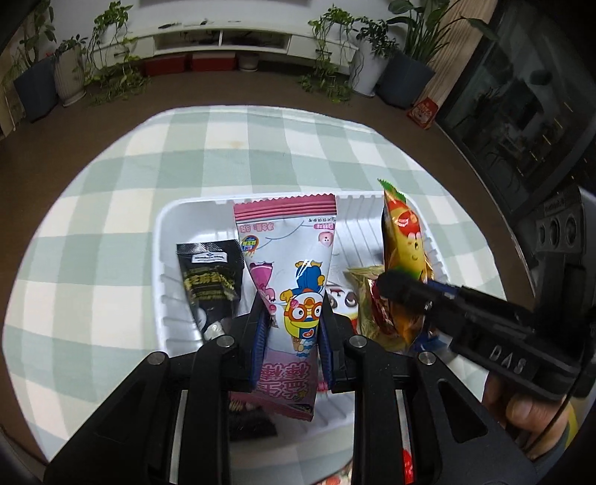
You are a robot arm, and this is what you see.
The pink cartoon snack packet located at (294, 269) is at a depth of 97 mm.
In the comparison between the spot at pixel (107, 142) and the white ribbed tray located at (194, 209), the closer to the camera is the white ribbed tray located at (194, 209).
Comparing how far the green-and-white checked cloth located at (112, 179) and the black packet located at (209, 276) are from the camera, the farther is the green-and-white checked cloth.
